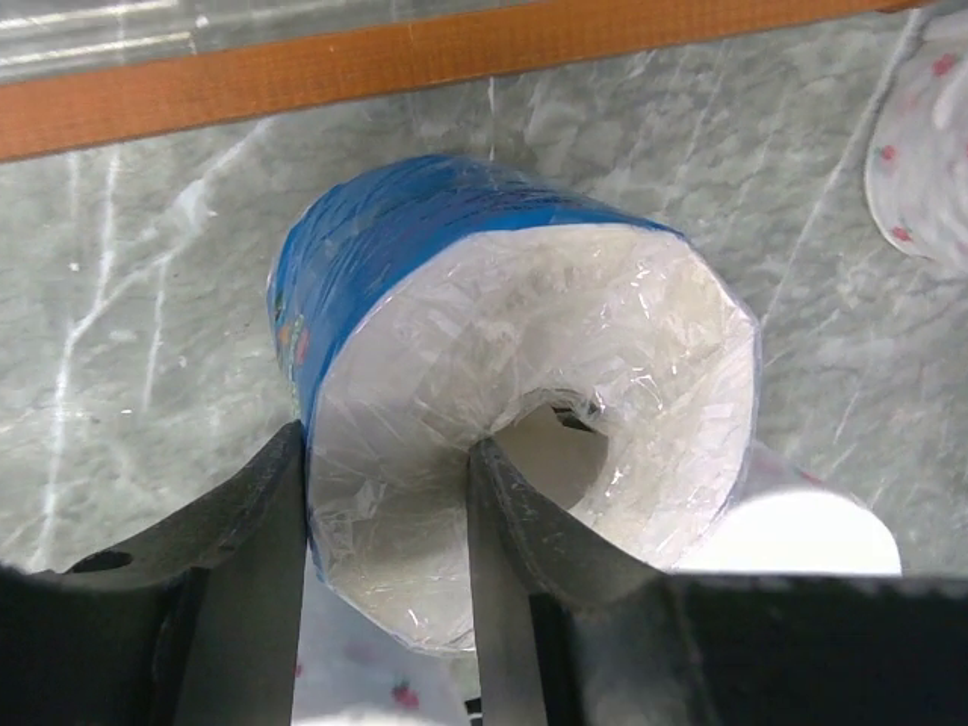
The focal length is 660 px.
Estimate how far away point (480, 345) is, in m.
0.13
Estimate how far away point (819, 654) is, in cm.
3.1
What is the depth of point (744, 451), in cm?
15.8
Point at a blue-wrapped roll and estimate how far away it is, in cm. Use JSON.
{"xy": [484, 303], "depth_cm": 12.7}
